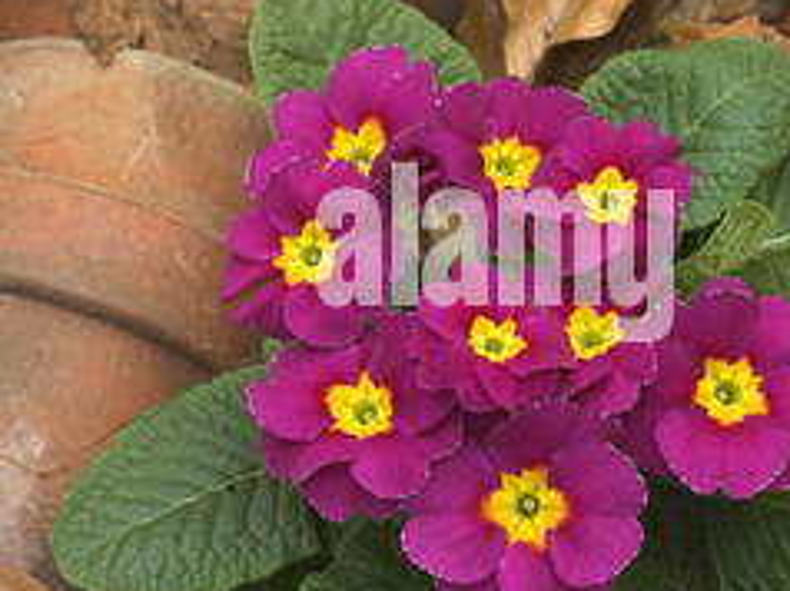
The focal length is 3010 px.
1. How much distance lies between the primrose plant at (522, 373) and the point at (101, 151), point to point? Report lengths in inches. Tell me briefly.
Just about 4.8 inches.
2. camera to the primrose plant distance pls
Report lengths in inches. Tell me briefly.
That's 20.6 inches.
3. What distance separates the magenta primrose flower at (529, 519) from the camera? Report lengths in inches. Tell me briefly.
Close to 20.6 inches.
